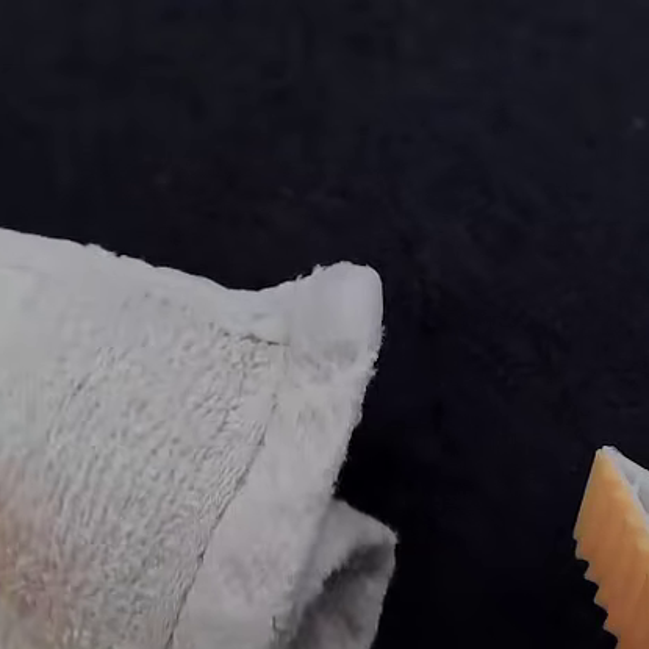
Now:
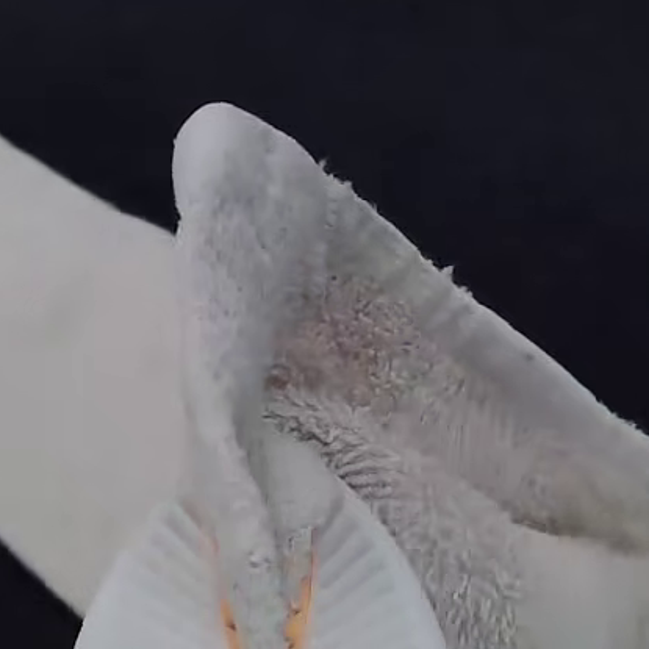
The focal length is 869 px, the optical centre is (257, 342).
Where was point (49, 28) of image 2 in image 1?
out of view
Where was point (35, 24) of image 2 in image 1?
out of view
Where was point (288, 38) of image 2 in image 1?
out of view
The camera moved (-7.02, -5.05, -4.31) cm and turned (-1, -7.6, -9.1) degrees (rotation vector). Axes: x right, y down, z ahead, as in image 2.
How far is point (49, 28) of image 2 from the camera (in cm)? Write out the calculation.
Same point in image 1: out of view, so can't triangulate
Estimated depth ≈ 33.1 cm
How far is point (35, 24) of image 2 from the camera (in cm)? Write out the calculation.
Same point in image 1: out of view, so can't triangulate
Estimated depth ≈ 33.6 cm
